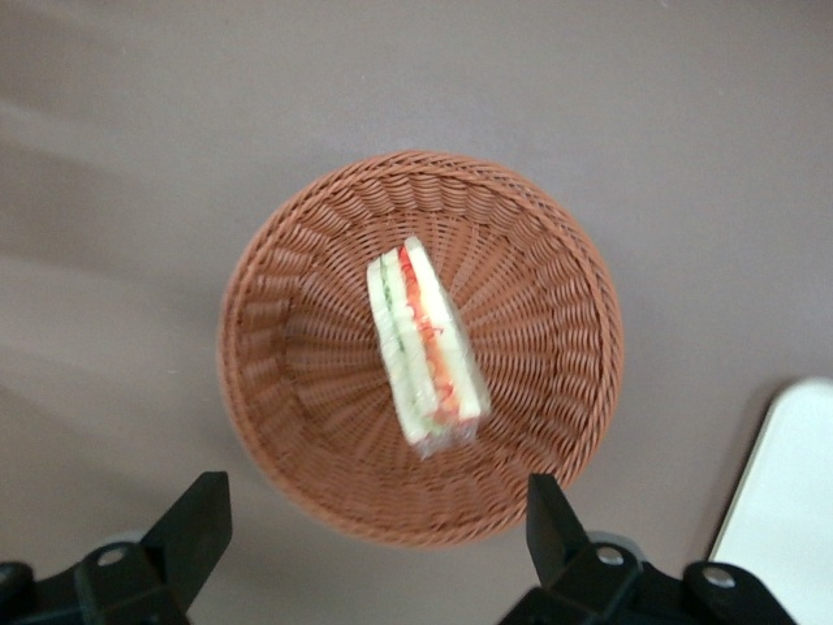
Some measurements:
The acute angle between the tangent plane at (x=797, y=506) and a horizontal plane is 0°.
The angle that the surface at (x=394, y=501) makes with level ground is 55°.
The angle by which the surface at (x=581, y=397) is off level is 64°.
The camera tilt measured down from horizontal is 82°.
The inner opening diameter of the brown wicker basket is 11 inches.
